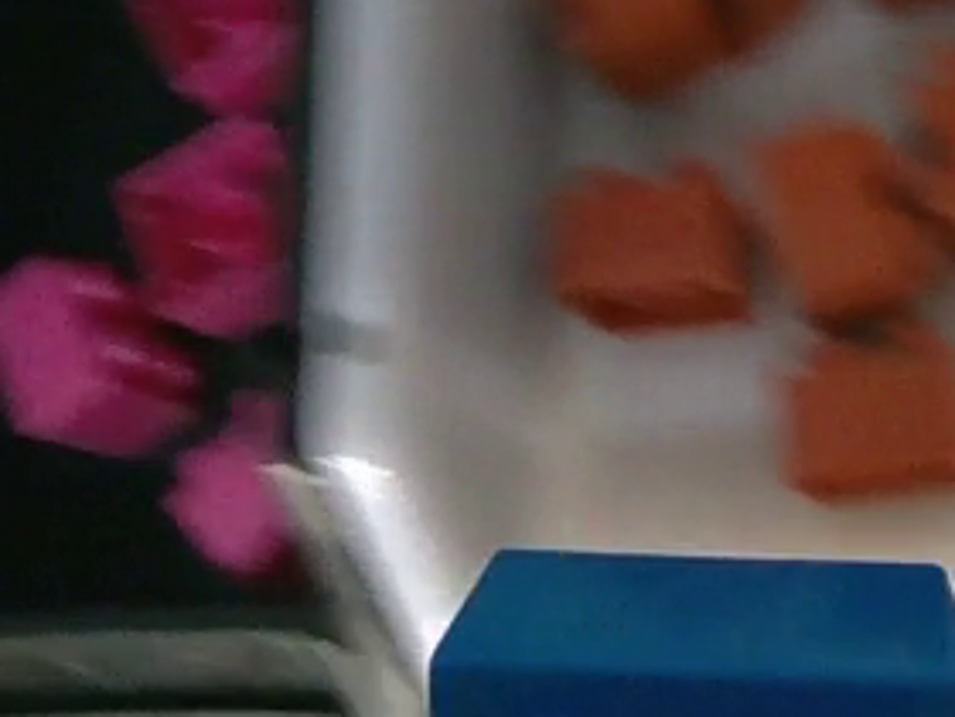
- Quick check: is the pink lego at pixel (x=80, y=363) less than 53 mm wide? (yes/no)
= Yes
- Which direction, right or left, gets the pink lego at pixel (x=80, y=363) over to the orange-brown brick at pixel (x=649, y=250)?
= right
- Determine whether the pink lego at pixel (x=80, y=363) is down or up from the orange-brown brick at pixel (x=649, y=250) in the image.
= down
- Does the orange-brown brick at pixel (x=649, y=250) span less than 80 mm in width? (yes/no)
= Yes
